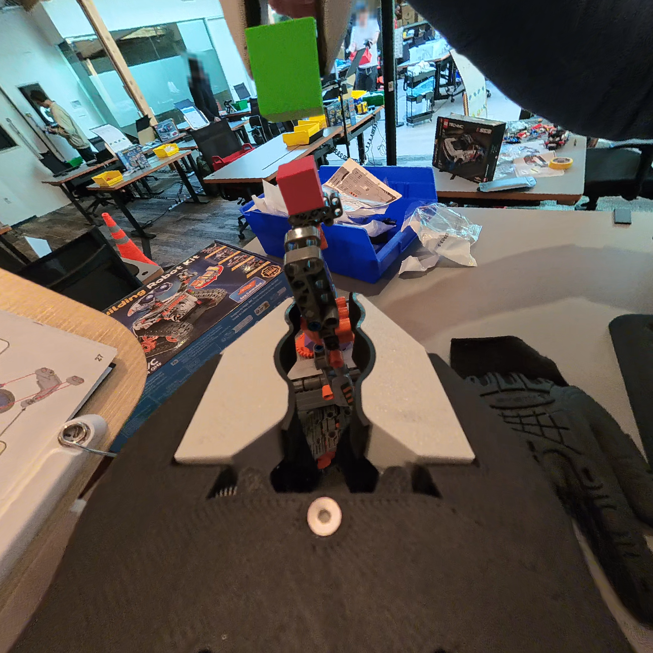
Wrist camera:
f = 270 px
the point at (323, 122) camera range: 2.67 meters
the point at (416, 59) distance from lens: 4.52 meters
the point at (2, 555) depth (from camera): 0.10 meters
